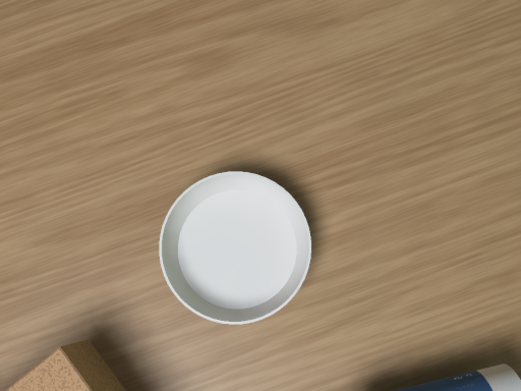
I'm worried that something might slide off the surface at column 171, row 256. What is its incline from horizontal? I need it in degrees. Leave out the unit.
67
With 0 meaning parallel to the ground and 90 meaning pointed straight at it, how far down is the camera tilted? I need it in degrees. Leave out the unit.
81
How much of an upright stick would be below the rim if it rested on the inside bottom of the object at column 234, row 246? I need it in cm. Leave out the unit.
2
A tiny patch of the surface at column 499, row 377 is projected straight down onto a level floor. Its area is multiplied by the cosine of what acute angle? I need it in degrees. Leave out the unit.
64
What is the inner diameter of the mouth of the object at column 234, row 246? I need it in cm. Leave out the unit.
8
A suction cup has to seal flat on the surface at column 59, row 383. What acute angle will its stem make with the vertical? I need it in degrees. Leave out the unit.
0
